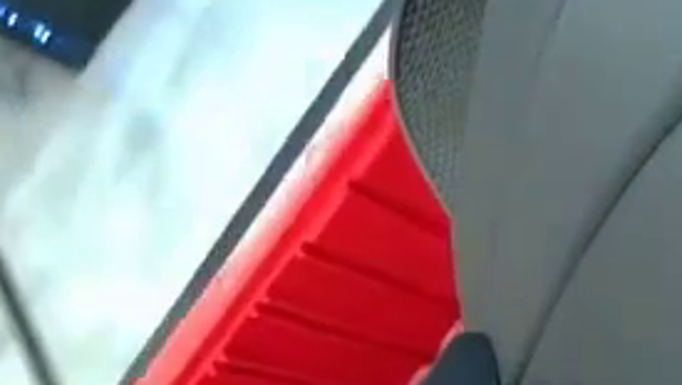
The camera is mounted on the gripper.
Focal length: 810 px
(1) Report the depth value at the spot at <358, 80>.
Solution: 1.905m
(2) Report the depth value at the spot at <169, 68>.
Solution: 2.420m
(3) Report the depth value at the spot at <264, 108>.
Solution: 2.082m
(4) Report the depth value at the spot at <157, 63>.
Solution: 2.478m
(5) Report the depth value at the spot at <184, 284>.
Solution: 2.053m
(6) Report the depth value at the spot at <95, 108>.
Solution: 2.612m
